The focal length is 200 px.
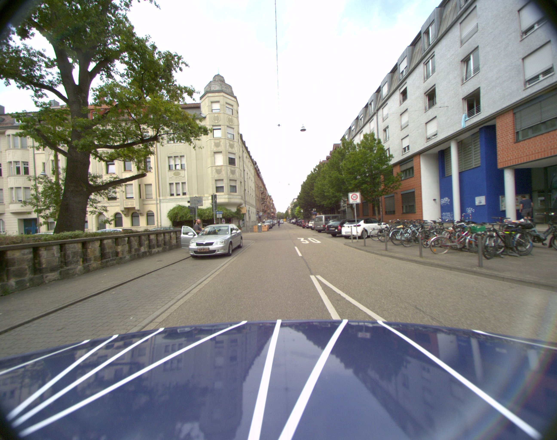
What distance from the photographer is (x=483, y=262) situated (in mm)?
5907

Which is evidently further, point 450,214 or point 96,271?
point 450,214

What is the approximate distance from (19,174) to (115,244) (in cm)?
3553

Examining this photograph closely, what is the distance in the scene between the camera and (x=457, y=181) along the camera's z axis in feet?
50.8

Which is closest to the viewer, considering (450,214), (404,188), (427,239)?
(427,239)

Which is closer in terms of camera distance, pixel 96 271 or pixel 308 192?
pixel 96 271

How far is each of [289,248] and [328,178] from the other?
65.0 ft

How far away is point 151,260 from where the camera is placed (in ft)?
28.7

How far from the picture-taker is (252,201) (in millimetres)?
42968

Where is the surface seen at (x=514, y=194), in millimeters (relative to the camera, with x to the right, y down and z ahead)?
(14251, -1656, 11881)

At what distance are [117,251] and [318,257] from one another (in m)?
7.78

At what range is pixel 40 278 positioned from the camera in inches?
196

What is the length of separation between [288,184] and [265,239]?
82.3 ft

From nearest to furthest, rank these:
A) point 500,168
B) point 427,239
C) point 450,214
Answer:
point 427,239 → point 500,168 → point 450,214

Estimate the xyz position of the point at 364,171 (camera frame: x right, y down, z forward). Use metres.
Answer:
(8.36, -4.97, 19.28)

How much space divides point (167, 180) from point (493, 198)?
33616 millimetres

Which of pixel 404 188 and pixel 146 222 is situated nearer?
pixel 404 188

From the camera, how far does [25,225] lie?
89.2 ft

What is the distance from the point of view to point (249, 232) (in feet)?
89.4

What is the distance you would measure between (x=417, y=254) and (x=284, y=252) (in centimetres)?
563

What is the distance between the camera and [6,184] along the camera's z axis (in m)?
26.7

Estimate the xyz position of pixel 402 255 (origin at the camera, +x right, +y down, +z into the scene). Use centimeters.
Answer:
(476, 128, 758)

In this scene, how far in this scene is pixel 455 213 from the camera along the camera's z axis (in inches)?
618
